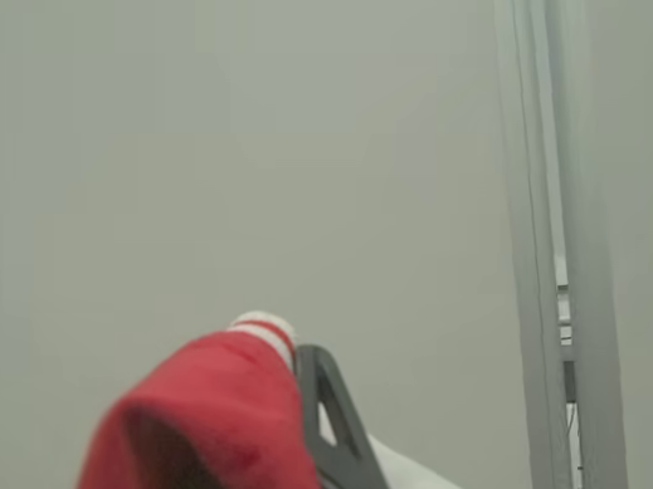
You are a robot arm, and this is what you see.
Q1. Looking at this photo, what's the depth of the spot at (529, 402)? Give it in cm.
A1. 55.3

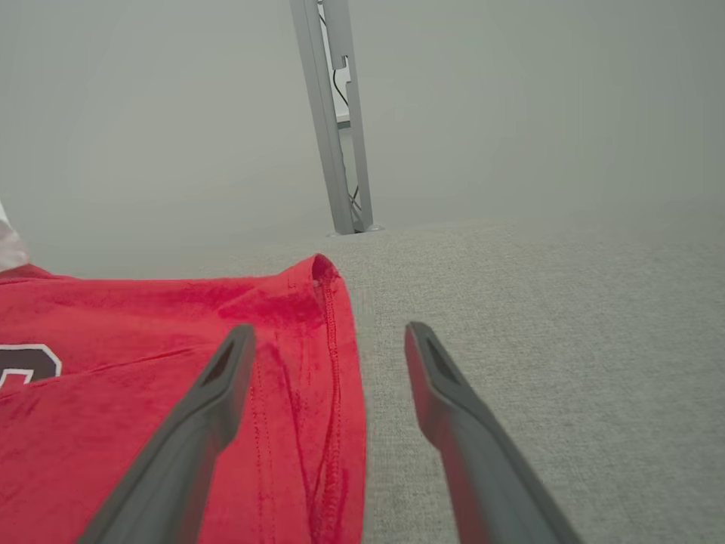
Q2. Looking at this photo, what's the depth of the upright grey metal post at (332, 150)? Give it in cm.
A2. 61.3

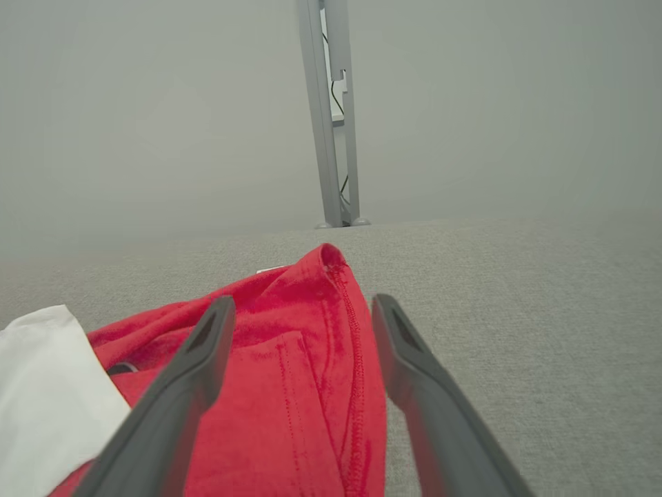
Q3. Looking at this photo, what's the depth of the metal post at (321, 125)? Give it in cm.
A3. 61.4

